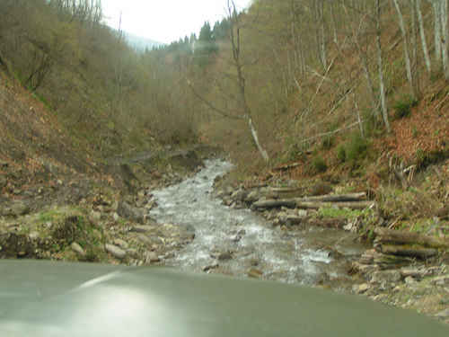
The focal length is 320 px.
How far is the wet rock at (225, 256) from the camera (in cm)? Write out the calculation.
Edge pixels: (217, 257), (232, 254)
True size ~ 30.9 cm
Apparent size = sqrt((232 - 217)**2 + (257 - 254)**2) = 15 px
Distance = focal length * true size / apparent size = 320 * 30.9 / 15 = 659.2 cm
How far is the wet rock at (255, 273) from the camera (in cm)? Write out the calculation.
Edge pixels: (246, 272), (262, 274)
True size ~ 27.6 cm
Apparent size = sqrt((262 - 246)**2 + (274 - 272)**2) = 16 px
Distance = focal length * true size / apparent size = 320 * 27.6 / 16 = 552.0 cm
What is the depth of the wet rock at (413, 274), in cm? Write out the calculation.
Edge pixels: (399, 272), (424, 274)
True size ~ 33.1 cm
Apparent size = sqrt((424 - 399)**2 + (274 - 272)**2) = 25 px
Distance = focal length * true size / apparent size = 320 * 33.1 / 25 = 423.7 cm
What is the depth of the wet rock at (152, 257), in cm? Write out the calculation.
Edge pixels: (145, 258), (160, 258)
True size ~ 31.3 cm
Apparent size = 160 - 145 = 15 px
Distance = focal length * true size / apparent size = 320 * 31.3 / 15 = 667.7 cm
